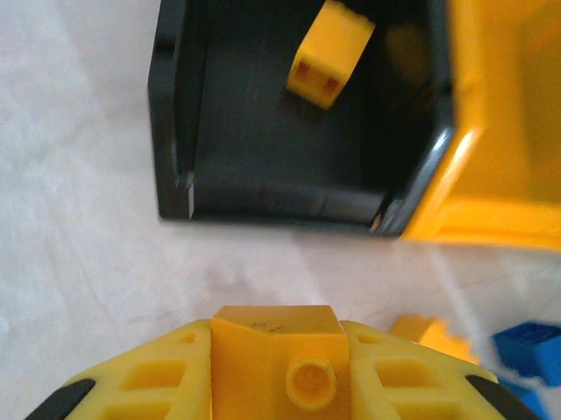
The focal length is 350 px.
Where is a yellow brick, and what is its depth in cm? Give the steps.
Pixel: (334, 44)
Edge pixels: (303, 40), (354, 68)
Size in the image = √((354 − 303)² + (68 − 40)²) = 58 px
Physical size ≈ 3.1 cm
Distance = focal length × physical size / size in the image = 350 × 3.1 / 58 = 18.7 cm
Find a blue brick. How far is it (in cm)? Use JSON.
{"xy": [529, 347], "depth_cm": 18.1}
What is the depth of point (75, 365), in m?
0.17
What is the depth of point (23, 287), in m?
0.17
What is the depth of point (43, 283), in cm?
17.4
